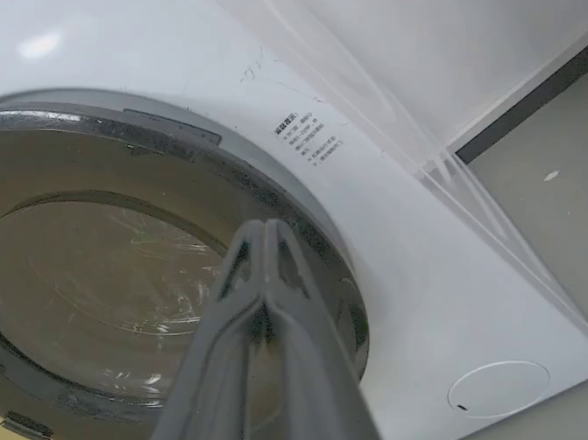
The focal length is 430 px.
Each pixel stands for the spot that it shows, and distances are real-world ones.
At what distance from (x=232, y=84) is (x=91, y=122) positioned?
0.329 feet

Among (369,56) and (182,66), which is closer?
(182,66)

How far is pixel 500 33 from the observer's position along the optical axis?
760 millimetres

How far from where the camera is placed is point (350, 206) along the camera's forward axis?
36.1cm

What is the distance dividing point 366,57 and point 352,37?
0.046 metres

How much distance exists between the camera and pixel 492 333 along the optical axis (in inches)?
18.04

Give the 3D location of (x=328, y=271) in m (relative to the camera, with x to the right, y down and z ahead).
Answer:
(0.026, 0.039, 0.334)

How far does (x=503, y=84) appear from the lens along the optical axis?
81.6cm

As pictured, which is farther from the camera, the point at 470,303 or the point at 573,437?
the point at 573,437

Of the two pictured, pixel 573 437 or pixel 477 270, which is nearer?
pixel 477 270

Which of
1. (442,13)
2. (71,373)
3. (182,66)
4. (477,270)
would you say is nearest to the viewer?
(182,66)

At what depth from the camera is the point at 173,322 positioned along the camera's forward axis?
51.4 centimetres

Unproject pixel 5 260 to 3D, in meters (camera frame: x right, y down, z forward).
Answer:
(-0.300, 0.042, 0.422)

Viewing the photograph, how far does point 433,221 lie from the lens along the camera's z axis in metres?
0.373

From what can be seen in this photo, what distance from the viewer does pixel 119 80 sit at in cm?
29.8

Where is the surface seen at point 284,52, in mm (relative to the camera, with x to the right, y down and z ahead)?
(-7, -117, 296)

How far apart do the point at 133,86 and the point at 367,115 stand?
0.595ft

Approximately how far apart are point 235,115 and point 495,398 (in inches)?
17.84

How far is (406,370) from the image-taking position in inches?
19.28

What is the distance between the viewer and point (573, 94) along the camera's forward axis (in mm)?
814

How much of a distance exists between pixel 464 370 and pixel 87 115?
457 mm

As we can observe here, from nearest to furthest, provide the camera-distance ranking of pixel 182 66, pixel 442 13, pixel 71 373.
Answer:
pixel 182 66, pixel 71 373, pixel 442 13

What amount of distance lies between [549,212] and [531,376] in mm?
316
